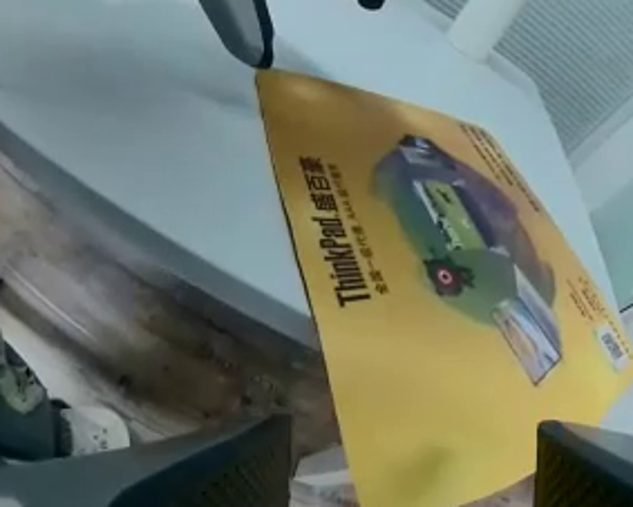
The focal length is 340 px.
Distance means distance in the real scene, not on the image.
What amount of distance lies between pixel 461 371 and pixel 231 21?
193mm

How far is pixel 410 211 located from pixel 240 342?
30.43 inches

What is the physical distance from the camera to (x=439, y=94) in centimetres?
32.3

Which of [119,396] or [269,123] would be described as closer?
[269,123]

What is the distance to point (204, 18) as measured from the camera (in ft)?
0.78

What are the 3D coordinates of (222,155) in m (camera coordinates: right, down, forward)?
(-0.046, -0.047, 0.164)

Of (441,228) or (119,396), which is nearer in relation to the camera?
(441,228)

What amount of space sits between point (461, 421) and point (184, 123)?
0.19 metres

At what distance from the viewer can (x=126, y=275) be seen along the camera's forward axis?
872 mm

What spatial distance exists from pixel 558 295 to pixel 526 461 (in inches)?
4.81

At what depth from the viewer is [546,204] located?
0.27 metres

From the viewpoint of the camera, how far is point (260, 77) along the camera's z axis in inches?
8.48

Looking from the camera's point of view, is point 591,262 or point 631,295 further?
point 631,295

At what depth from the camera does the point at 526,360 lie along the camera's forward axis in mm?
145

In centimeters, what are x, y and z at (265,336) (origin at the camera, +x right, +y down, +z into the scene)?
(-14.0, 21.6, 90.3)

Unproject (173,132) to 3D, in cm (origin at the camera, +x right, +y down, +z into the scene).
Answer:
(-7.0, -5.7, 16.1)

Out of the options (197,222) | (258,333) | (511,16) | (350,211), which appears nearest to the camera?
(197,222)

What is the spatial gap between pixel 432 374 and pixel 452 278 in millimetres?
58

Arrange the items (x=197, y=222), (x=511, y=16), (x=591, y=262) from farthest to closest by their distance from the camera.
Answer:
(x=511, y=16)
(x=591, y=262)
(x=197, y=222)

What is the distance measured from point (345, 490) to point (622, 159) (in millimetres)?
2602

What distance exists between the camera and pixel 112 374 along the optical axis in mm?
736

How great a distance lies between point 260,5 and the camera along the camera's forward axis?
147mm

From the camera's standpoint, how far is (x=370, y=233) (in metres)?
0.16
